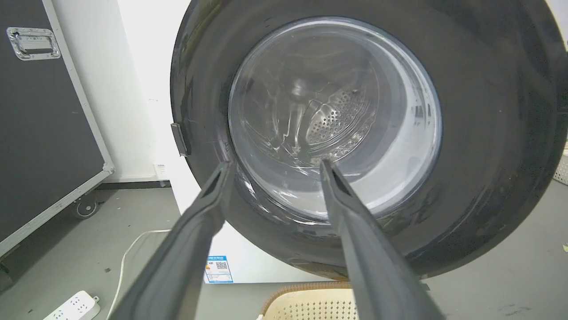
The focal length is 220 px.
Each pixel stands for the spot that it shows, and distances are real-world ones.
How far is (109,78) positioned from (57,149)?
1.120ft

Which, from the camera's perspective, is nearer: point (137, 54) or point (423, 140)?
point (137, 54)

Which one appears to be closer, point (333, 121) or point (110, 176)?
point (333, 121)

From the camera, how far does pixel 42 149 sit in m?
0.736

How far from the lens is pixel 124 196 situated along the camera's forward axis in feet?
3.605

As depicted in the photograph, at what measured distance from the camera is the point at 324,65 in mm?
377

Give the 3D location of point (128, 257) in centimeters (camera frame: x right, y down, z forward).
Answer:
(-53.8, 35.8, 74.8)

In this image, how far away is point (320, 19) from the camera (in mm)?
329

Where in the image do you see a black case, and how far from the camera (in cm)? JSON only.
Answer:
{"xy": [45, 133], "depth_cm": 74.2}

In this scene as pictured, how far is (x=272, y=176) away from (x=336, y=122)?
6.85 inches

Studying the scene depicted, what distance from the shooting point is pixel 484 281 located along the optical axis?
55.8 centimetres

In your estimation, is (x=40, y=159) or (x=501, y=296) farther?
(x=40, y=159)

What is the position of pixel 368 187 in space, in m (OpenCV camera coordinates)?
(0.186, 0.068, 0.458)

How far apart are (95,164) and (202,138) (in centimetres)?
89.8

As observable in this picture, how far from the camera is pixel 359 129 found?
0.430 m

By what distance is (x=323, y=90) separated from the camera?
401mm

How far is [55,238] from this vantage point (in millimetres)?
856

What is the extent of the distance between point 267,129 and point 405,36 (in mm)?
277
